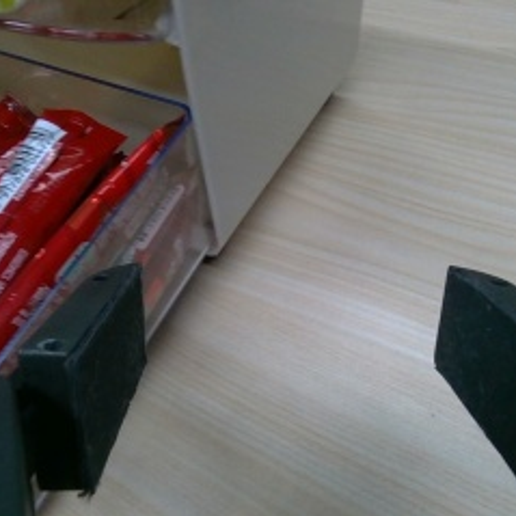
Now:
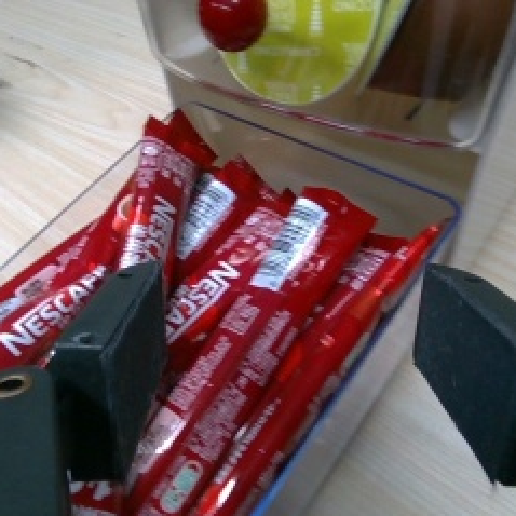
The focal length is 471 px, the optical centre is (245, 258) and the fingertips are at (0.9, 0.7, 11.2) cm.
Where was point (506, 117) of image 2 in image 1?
[201, 9]
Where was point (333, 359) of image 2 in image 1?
[44, 270]
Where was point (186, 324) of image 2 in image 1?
out of view
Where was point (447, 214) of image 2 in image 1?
[174, 118]
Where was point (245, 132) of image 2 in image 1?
[16, 69]
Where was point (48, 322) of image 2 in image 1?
out of view
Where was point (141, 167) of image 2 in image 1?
out of view
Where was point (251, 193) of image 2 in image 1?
[14, 128]
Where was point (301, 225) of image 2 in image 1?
[34, 146]
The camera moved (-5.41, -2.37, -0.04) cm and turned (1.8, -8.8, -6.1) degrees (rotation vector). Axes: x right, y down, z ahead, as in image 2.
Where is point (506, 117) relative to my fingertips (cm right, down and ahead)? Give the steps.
Same point in image 1: (201, 9)
Lens distortion: small
Without the rotation = (201, 9) rotated by (-1.8, 8.8, 6.1) degrees = (299, 28)
Shift in x = 299 - 506 = -207 px
Pixels from centre = 299 - 245 = 54 px
Depth = (focal length * move right - pixels from centre * move ahead) / shift = (471 * (-5.41) - 54 * (-0.04)) / (-207) = (-2548.11 - (-2.16)) / (-207) = -2545.95 / (-207) = 12.3 cm
Right of the camera = (x - centre x) * depth / focal length = (506 - 245) * 12.3 / 471 = 6.8 cm
Down from the camera = (y - centre y) * depth / focal length = (117 - 258) * 12.3 / 471 = -3.7 cm
From the fingertips = (right, down, depth) - fingertips = (6.8, -3.7, 12.3) - (0.9, 0.7, 11.2) = (5.9, -4.4, 1.1) cm
Between the fingers? no
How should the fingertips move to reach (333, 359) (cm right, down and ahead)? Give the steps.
Same point in image 1: (44, 270)
Lens distortion: small
Without the rotation = (44, 270) rotated by (-1.8, 8.8, 6.1) degrees = (124, 267)
Shift in x = 124 - 333 = -209 px
Pixels from centre = 124 - 245 = -121 px
Depth = (focal length * move right - pixels from centre * move ahead) / shift = (471 * (-5.41) - (-121) * (-0.04)) / (-209) = (-2548.11 - 4.84) / (-209) = -2552.95 / (-209) = 12.2 cm
Right of the camera = (x - centre x) * depth / focal length = (333 - 245) * 12.2 / 471 = 2.3 cm
Down from the camera = (y - centre y) * depth / focal length = (359 - 258) * 12.2 / 471 = 2.6 cm
From the fingertips = (right, down, depth) - fingertips = (2.3, 2.6, 12.2) - (0.9, 0.7, 11.2) = (1.4, 1.9, 1.0) cm
Between the fingers? no
